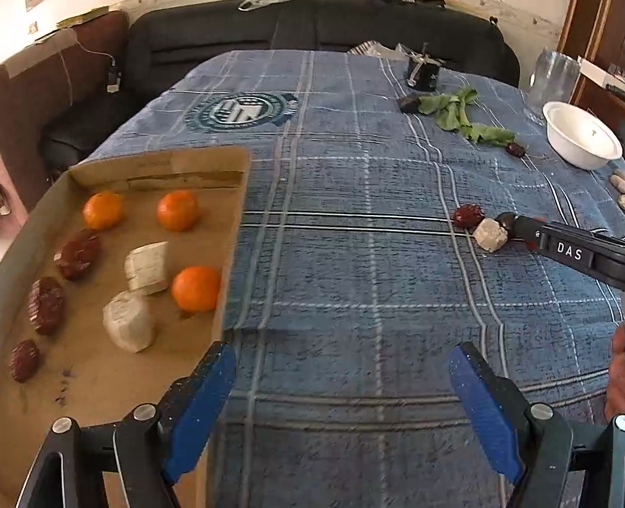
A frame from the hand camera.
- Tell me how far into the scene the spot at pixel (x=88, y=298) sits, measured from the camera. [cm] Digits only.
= 19.1
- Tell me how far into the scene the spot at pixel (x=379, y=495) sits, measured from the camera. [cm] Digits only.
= 12.7
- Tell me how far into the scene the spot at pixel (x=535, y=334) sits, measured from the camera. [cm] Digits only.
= 18.6
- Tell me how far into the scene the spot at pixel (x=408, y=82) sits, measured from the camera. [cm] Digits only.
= 47.1
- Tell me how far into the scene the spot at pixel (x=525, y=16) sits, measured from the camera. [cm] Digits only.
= 97.1
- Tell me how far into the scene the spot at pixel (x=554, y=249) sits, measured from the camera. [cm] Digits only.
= 16.0
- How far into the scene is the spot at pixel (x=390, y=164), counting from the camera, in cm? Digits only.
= 29.2
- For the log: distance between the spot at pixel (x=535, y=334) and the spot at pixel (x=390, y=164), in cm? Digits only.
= 19.8
